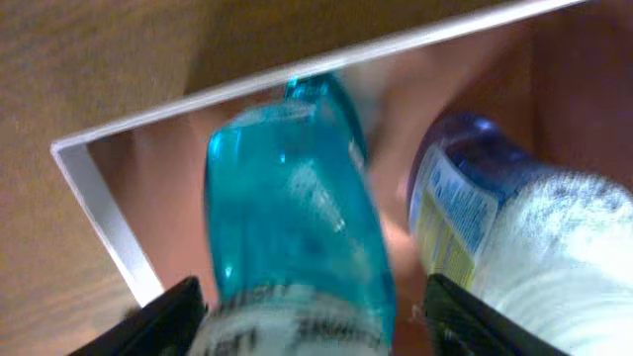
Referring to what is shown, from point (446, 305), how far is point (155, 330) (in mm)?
68

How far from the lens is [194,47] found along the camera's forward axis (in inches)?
7.12

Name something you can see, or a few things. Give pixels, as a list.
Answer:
- teal bottle (287, 207)

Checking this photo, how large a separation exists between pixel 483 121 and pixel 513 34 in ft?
0.150

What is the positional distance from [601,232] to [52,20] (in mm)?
269

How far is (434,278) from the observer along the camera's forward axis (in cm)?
8.9

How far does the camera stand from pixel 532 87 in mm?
171

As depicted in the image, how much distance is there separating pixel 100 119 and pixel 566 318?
244 millimetres

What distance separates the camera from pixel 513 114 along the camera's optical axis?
179 millimetres

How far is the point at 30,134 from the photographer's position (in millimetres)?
209

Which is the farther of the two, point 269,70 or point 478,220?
point 269,70

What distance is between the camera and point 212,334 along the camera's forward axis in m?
0.065

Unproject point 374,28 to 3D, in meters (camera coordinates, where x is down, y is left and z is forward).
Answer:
(-0.080, -0.029, 0.169)

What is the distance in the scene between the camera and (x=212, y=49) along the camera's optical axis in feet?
0.592

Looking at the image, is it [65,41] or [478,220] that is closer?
[478,220]

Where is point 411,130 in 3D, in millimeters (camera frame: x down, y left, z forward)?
(-28, -54, 186)

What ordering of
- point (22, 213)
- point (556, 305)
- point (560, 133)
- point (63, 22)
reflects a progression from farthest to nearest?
point (22, 213), point (63, 22), point (560, 133), point (556, 305)

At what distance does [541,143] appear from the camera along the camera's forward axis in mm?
172
